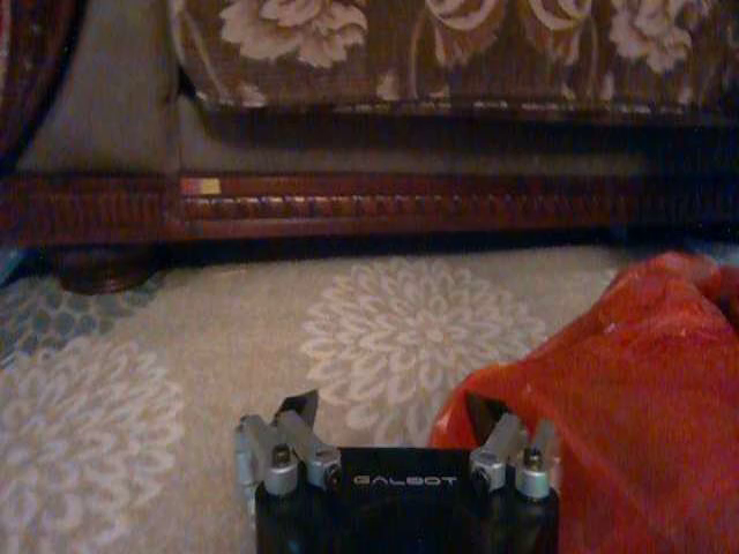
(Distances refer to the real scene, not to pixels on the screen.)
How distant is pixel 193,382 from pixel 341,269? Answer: 343 mm.
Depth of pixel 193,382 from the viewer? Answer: 515 mm.
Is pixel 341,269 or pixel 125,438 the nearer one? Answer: Pixel 125,438.
